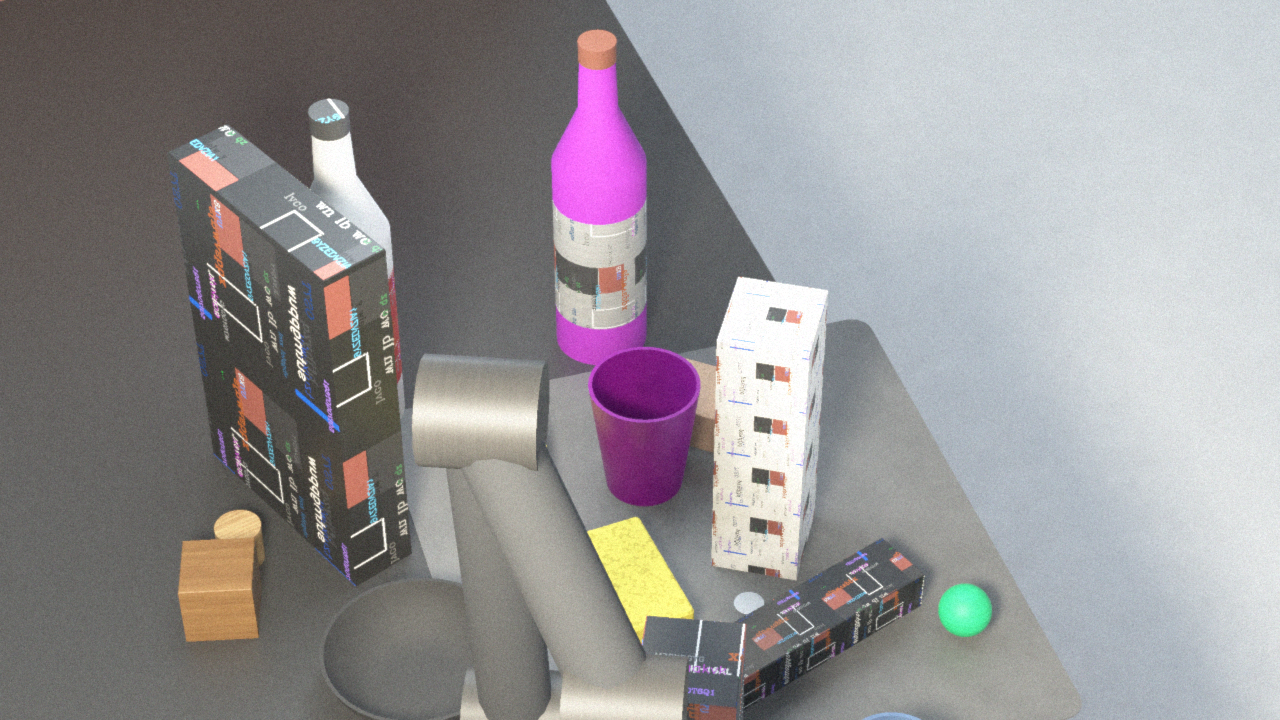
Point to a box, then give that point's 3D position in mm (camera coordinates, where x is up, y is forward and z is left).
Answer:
(826, 617), at (-189, 1882, -137)

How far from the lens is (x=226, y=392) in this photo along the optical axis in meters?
1.983

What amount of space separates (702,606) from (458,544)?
511 mm

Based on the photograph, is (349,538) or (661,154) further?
(661,154)

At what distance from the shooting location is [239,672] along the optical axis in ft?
6.208

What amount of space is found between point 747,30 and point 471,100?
1256mm

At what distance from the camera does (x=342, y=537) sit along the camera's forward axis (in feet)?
6.341

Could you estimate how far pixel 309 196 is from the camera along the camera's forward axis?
1.823 metres

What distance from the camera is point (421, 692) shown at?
187.0 cm

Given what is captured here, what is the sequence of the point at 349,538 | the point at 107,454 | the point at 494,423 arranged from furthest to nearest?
the point at 107,454
the point at 349,538
the point at 494,423

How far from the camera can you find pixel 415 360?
2.150 meters

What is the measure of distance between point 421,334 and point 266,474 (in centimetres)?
23.6

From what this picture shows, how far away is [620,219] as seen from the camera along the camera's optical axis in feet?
6.717

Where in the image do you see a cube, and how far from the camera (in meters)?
(220, 589), 1.881 meters

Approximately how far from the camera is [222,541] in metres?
1.918

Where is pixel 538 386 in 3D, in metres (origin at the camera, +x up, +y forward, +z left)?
(-0.014, 1.344, 0.053)

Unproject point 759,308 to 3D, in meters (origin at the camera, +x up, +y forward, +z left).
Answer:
(0.037, 1.843, -0.086)

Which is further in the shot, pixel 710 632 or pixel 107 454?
pixel 107 454

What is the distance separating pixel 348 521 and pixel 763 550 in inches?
12.35
